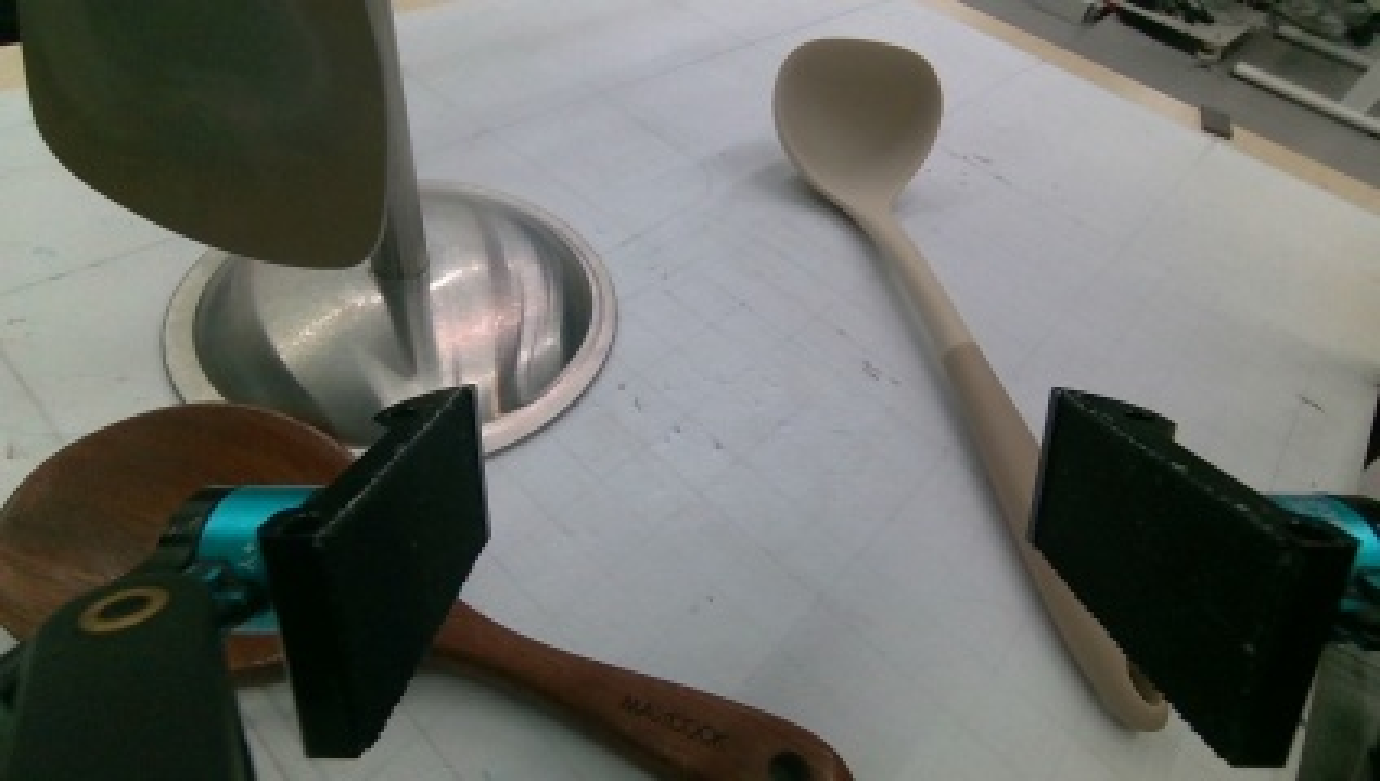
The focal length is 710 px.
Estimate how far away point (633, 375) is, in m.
0.247
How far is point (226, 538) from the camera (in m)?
0.071
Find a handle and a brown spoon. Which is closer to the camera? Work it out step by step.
Handle: pixel (1007, 447), depth ≈ 23.1 cm
Brown spoon: pixel (82, 515), depth ≈ 14.1 cm
Compare the depths: 14.1 < 23.1
Closer: brown spoon
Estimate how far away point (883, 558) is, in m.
0.215
